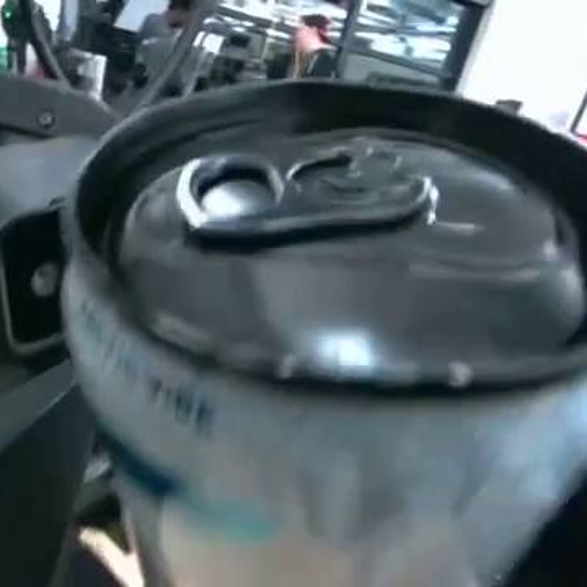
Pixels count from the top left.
Tell me the sideways offset of the silver can at x=359, y=310 relative to the end effector. (in centimeters) Reply in plain English.
=> 0.5 cm right, more or less.
What's the depth to the silver can at x=359, y=310 in centimeters? Reply in plain English.
=> Maybe 6.1 cm.
Determine the vertical component, in the gripper camera image, of the silver can at x=359, y=310's offset from the gripper's pointing line. (in centimeters) Reply in plain English.
=> It's 3.2 cm up.
